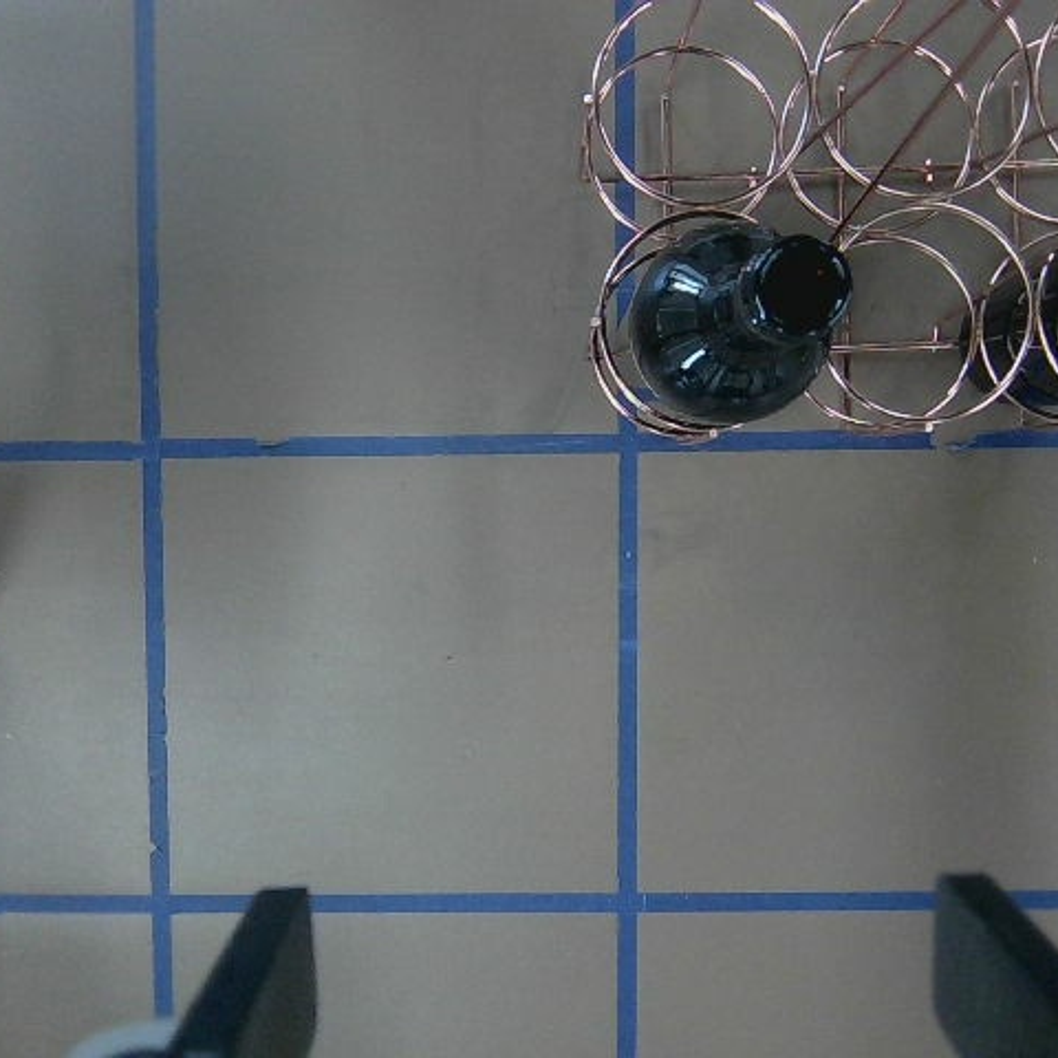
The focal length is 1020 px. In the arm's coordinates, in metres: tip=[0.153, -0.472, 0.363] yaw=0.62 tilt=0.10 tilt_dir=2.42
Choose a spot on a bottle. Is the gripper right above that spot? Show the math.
Bottle: at (739, 307)
Spot straight below the gripper: (584, 645)
Offset right in the picture: about 0.041 m
Offset up in the picture: about 0.119 m
Picture right, in the arm's axes = (cos(yaw), sin(yaw)) = (cos(0.62), sin(0.62)) = (0.814, 0.581)
Picture up, in the arm's axes = (-sin(yaw), cos(yaw)) = (-0.581, 0.814)
Move = offset right * picture right + offset up * picture up = 0.041 * (0.814, 0.581) + 0.119 * (-0.581, 0.814) = (-0.036, 0.121) m
Goal = tip + move = (0.153, -0.472) + (-0.036, 0.121) = (0.117, -0.351) m
Distance to move = sqrt((-0.036)^2 + 0.121^2) = 0.126 m
Lined up (within 0.02 m)? 0.126 >= 0.02, so no
